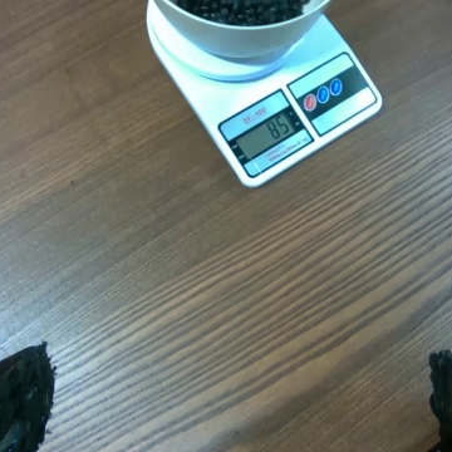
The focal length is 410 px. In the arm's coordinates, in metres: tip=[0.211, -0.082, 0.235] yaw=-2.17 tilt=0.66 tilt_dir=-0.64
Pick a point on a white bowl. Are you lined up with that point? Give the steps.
White bowl: at (234, 42)
Spot straight below the gripper: (238, 328)
Offset right in the picture ≈ -0.008 m
Offset up in the picture ≈ 0.204 m
Picture right, in the arm's axes = (cos(yaw), sin(yaw)) = (cos(-2.17), sin(-2.17)) = (-0.564, -0.826)
Picture up, in the arm's axes = (-sin(yaw), cos(yaw)) = (0.826, -0.564)
Move = offset right × picture right + offset up × picture up = -0.008 × (-0.564, -0.826) + 0.204 × (0.826, -0.564) = (0.173, -0.108) m
Target = tip + move = (0.211, -0.082) + (0.173, -0.108) = (0.384, -0.190) m
Distance to move = √(0.173² + (-0.108)²) = 0.204 m
Lined up (within 0.02 m)? 0.204 ≥ 0.02, so no
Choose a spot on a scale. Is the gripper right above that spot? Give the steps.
Scale: at (279, 102)
Spot straight below the gripper: (238, 328)
Offset right in the picture ≈ 0.030 m
Offset up in the picture ≈ 0.191 m
Picture right, in the arm's axes = (cos(yaw), sin(yaw)) = (cos(-2.17), sin(-2.17)) = (-0.564, -0.826)
Picture up, in the arm's axes = (-sin(yaw), cos(yaw)) = (0.826, -0.564)
Move = offset right × picture right + offset up × picture up = 0.030 × (-0.564, -0.826) + 0.191 × (0.826, -0.564) = (0.141, -0.133) m
Target = tip + move = (0.211, -0.082) + (0.141, -0.133) = (0.352, -0.215) m
Distance to move = √(0.141² + (-0.133)²) = 0.194 m
Lined up (within 0.02 m)? 0.194 ≥ 0.02, so no
